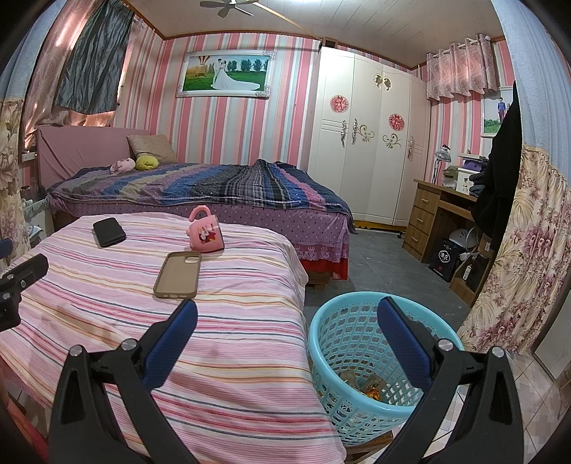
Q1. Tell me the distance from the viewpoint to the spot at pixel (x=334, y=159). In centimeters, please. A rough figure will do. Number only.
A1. 232

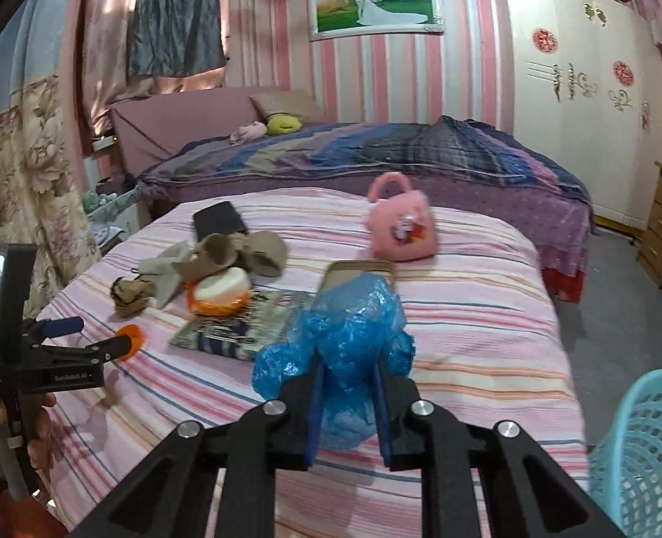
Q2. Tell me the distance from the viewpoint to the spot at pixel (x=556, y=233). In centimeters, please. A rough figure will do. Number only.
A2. 67

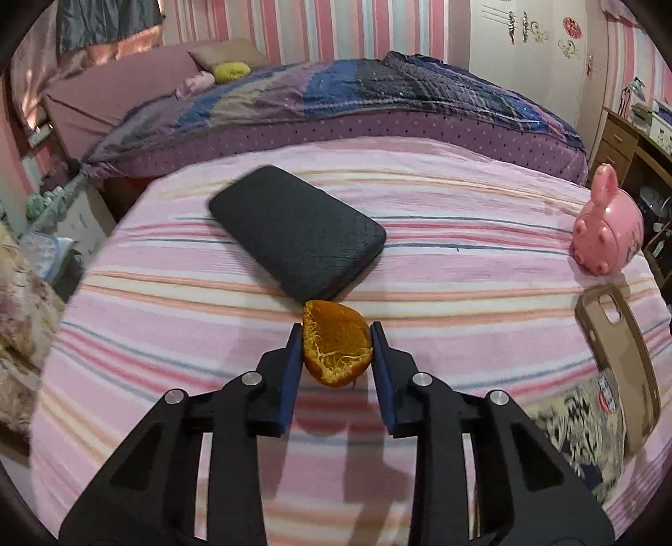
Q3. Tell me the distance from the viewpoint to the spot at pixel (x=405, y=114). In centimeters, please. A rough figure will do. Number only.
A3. 59

